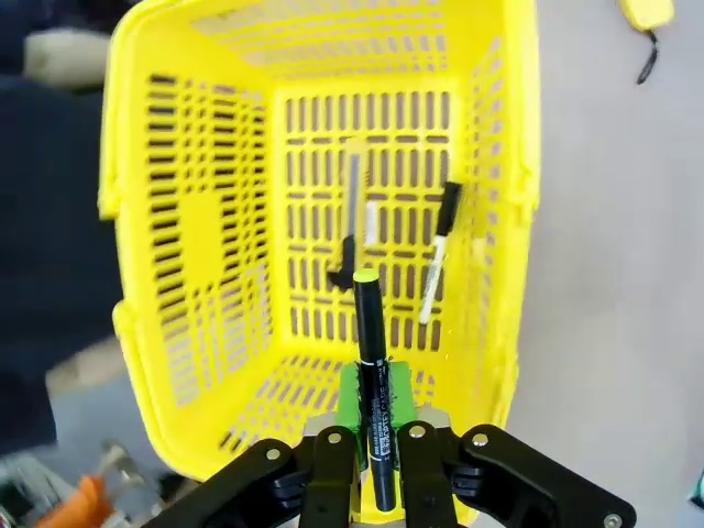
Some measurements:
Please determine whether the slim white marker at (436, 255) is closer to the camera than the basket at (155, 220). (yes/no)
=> no
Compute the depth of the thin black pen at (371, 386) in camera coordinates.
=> Its depth is about 5.2 inches.
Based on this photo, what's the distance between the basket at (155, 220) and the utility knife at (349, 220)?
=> Just about 7.0 inches.
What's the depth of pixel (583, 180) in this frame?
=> It's 12.5 inches away.
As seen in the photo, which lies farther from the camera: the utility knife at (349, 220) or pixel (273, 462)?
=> My answer is the utility knife at (349, 220).
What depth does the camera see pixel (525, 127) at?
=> 6.1 inches or so.
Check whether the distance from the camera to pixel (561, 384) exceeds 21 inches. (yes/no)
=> no
